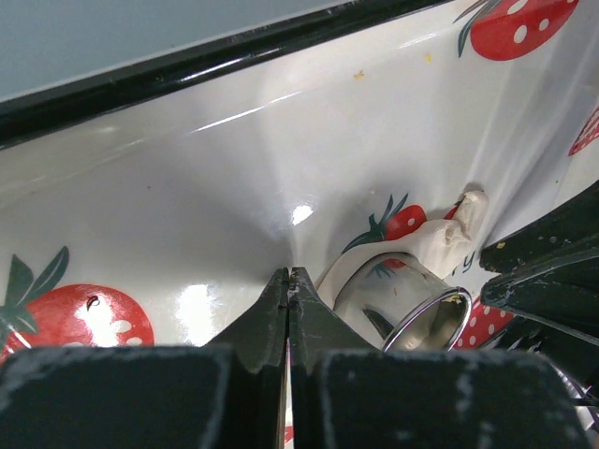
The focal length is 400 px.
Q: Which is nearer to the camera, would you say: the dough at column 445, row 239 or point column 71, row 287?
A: Point column 71, row 287 sits closer.
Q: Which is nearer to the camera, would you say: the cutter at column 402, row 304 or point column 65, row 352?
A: Point column 65, row 352 sits closer.
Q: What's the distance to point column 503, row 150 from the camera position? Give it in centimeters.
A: It's roughly 19.8 centimeters from the lens.
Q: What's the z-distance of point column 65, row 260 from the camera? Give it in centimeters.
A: It's 9.7 centimeters away.
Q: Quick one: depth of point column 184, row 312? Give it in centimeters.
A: Somewhere near 13.1 centimeters.
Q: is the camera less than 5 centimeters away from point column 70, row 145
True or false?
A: False
